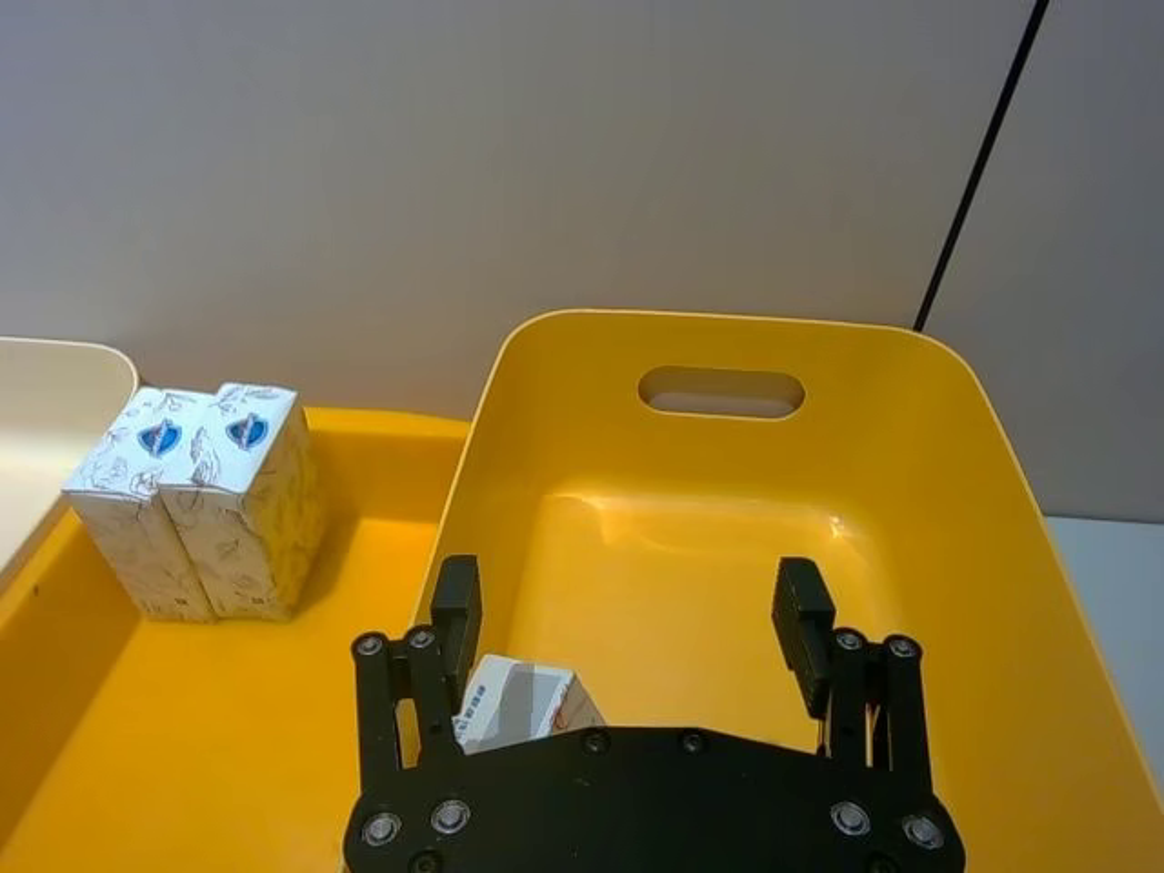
- the beige-patterned carton at x=244, y=491 longest dimension (centimetres): 10.8
- the beige-patterned carton at x=244, y=491 distance from lens (centimetres): 27.5
